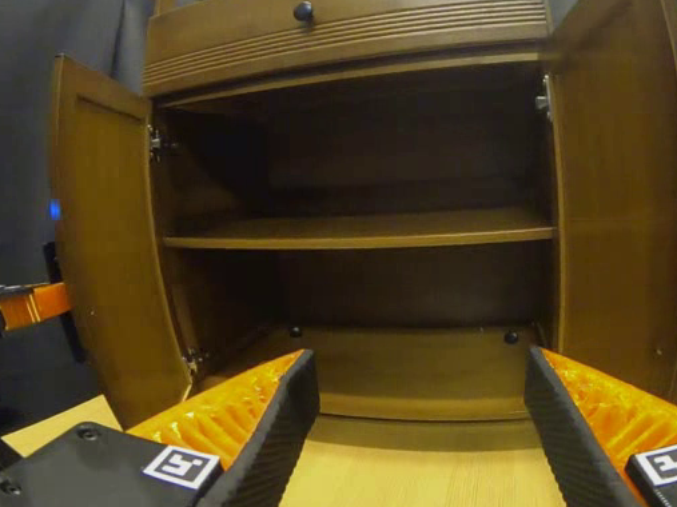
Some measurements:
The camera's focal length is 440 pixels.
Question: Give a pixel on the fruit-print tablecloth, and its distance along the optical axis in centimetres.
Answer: fruit-print tablecloth not visible

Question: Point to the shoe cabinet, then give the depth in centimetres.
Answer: [365, 127], 81.2 centimeters

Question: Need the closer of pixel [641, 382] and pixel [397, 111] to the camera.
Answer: pixel [641, 382]

